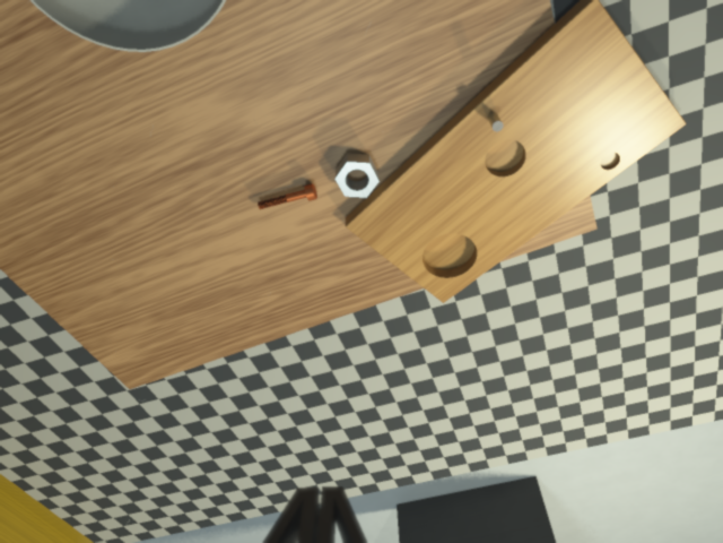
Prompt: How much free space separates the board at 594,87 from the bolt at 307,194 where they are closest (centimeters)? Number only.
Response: 3

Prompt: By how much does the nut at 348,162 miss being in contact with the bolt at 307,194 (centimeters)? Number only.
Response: 2

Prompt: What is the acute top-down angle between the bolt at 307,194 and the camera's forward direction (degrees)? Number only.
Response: 76

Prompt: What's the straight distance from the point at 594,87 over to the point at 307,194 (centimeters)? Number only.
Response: 19

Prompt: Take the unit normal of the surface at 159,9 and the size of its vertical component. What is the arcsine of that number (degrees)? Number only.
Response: 57

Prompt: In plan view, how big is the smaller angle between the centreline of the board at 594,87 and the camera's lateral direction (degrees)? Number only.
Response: 46

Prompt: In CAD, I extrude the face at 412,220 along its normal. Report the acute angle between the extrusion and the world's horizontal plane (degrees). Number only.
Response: 90

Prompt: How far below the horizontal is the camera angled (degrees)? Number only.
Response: 53

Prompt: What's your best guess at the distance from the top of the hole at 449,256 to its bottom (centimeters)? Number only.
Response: 1

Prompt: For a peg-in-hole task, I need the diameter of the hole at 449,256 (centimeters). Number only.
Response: 4

